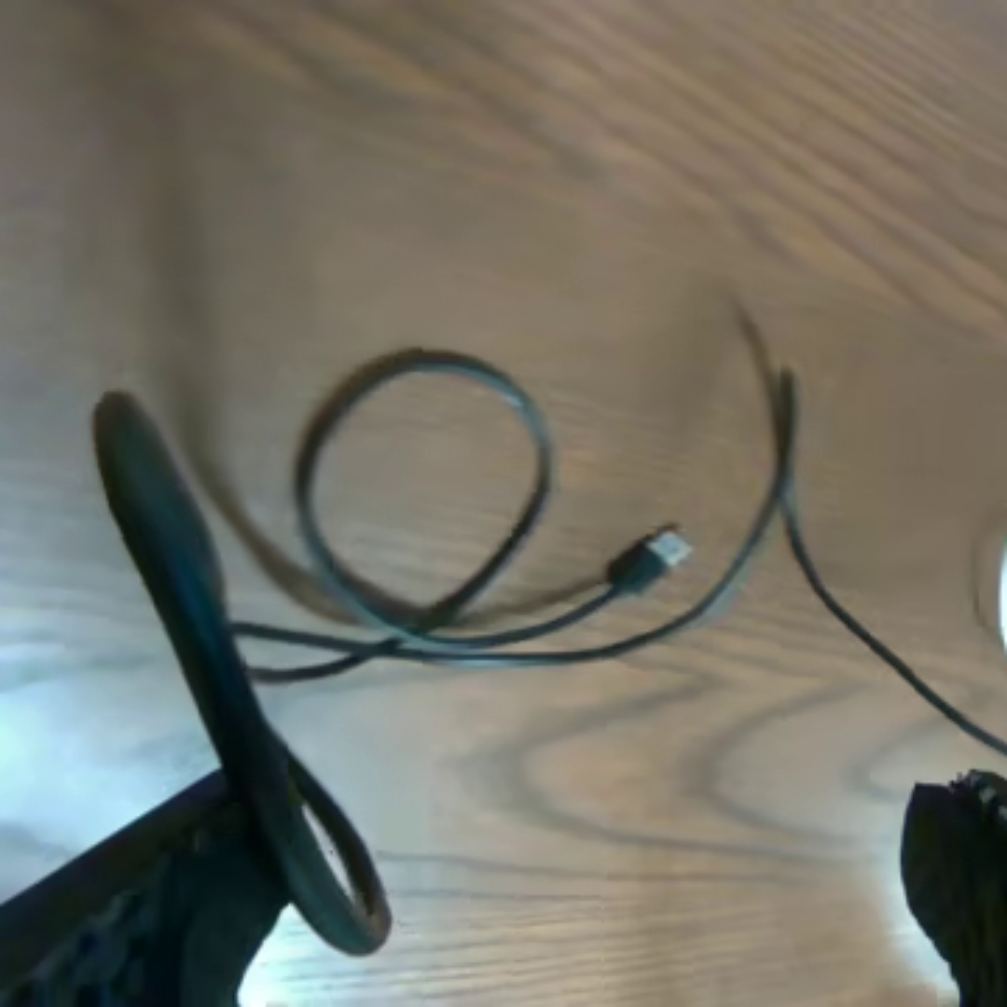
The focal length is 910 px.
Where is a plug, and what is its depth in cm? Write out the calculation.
Position in the image: (661, 549)
Opposite edges: (613, 586), (680, 536)
Span in pixels = √((680 - 613)² + (586 - 536)²) = 84 px
Real span ≈ 3.5 cm
Distance = focal length · real span / span in pixels = 910 · 3.5 / 84 = 37.9 cm
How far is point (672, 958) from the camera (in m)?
0.404
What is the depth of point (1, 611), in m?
0.257
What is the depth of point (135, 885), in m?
0.071
